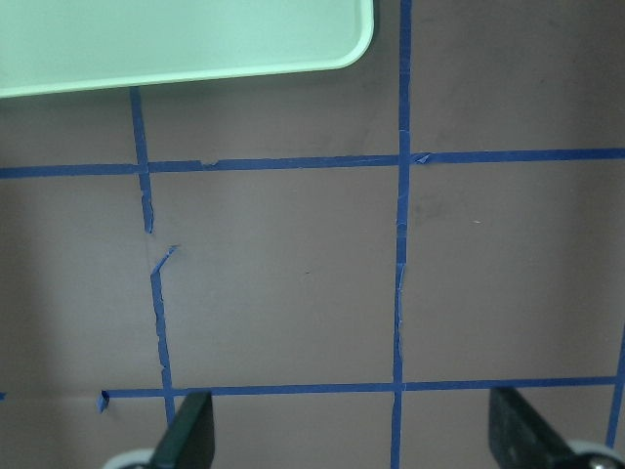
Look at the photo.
Along the viewing direction, how far away is the spot at (119, 73)? [cm] A rough figure will do. Digits only.
Answer: 40
How far apart, point to point, are the spot at (155, 91) and the spot at (317, 142)? [cm] A rough figure will do. Digits only.
Answer: 15
Let me know the depth of the spot at (287, 73). [cm] A rough figure will do. Digits only.
Answer: 40
Let me know the depth of the spot at (140, 381). [cm] A rough figure will do. Digits only.
Answer: 48
I'd like the distance from the camera to the spot at (155, 91). [cm] A rough figure will do. Digits only.
Answer: 40
what depth is the spot at (575, 125) at
[cm] A rough figure will do. Digits only.
Answer: 41
